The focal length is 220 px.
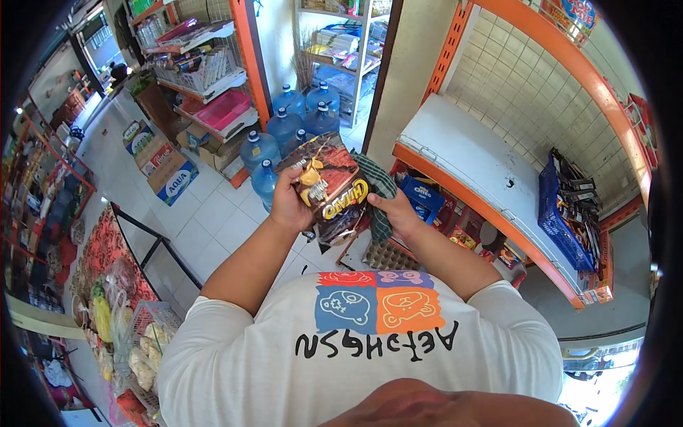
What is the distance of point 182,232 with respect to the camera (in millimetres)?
1570

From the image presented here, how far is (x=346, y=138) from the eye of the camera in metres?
2.024

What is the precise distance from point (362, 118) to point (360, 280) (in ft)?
6.463

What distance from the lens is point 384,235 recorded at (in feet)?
1.322

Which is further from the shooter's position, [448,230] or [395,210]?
[448,230]

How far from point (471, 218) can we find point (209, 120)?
1688mm

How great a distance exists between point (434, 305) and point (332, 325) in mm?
125

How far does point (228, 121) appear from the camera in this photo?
128.6cm

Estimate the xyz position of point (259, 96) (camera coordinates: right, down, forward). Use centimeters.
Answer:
(-48.9, -82.2, 125.2)

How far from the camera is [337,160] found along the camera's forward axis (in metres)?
0.342

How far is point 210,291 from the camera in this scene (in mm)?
310

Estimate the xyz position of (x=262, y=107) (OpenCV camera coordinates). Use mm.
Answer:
(-488, -779, 1329)

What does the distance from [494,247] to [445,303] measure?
696mm

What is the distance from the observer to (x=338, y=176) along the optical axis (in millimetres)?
343

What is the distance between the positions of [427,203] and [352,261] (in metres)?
0.702

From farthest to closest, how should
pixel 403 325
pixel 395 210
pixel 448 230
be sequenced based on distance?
pixel 448 230 > pixel 395 210 > pixel 403 325

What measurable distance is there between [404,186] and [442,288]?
1.985 feet

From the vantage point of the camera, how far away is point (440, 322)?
0.666 feet

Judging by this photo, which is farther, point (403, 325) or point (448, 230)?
point (448, 230)

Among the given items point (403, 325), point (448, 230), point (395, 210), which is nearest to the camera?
point (403, 325)

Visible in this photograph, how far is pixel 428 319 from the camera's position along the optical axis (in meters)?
0.211

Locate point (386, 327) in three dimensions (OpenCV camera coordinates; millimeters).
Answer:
(60, 120, 215)
